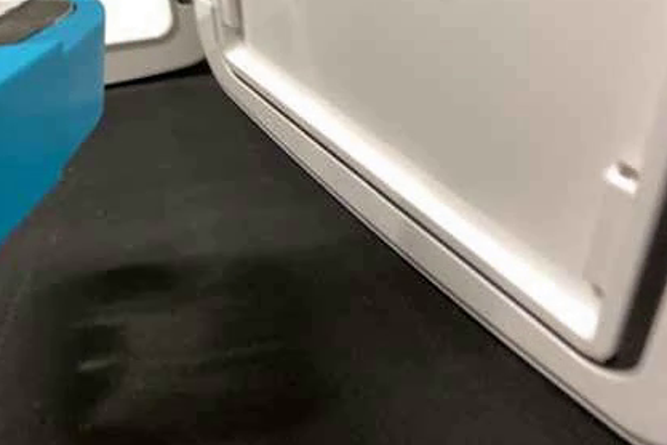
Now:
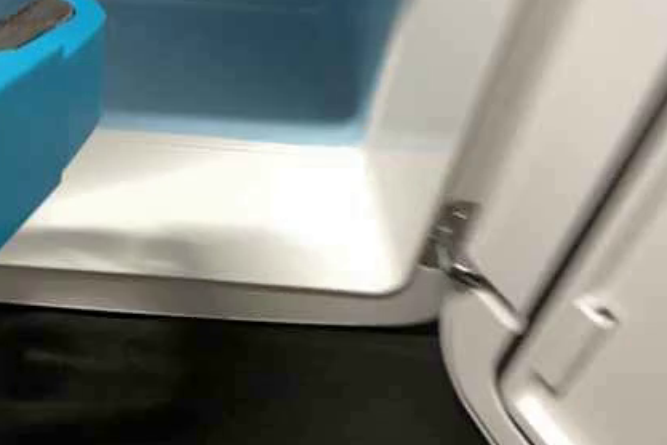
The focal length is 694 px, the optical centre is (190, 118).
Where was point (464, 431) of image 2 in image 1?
[229, 110]
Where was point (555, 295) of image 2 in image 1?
out of view
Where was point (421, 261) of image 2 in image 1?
[178, 0]
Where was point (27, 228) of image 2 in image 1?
out of view
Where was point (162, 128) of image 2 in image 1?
out of view
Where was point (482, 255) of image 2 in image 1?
out of view
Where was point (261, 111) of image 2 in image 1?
out of view
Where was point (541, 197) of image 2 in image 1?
out of view
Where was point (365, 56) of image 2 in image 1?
out of view
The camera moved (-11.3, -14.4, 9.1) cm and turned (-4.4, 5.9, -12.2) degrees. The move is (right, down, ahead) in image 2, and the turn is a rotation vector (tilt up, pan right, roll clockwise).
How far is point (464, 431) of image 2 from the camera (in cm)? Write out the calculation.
Match in image 1: (229, 110)
Lens distortion: small
Without the rotation = (229, 110) rotated by (4.4, -5.9, 12.2) degrees = (164, 58)
Parallax in y = 58 - 431 = -373 px
Pixels from centre = 58 - 118 = -60 px
Depth = (focal length * move down - pixels from centre * move ahead) / parallax = (694 * (-14.4) - (-60) * 9.1) / (-373) = (-9993.6 - (-546)) / (-373) = -9447.6 / (-373) = 25.3 cm
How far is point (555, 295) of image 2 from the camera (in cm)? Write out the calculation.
Match in image 1: out of view, so can't triangulate
Estimated depth ≈ 20.7 cm
